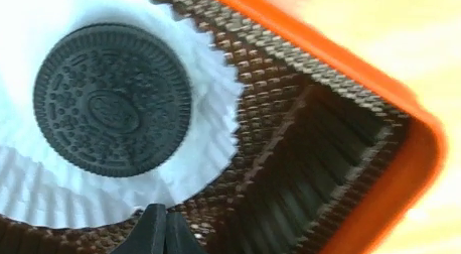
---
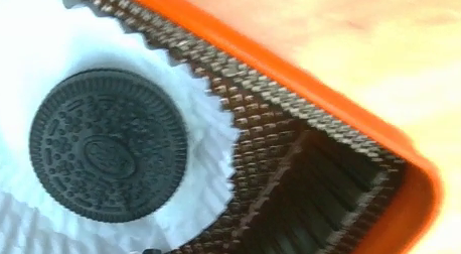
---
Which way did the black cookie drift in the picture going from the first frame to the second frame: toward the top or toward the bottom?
Toward the bottom

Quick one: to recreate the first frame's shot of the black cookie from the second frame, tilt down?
Yes

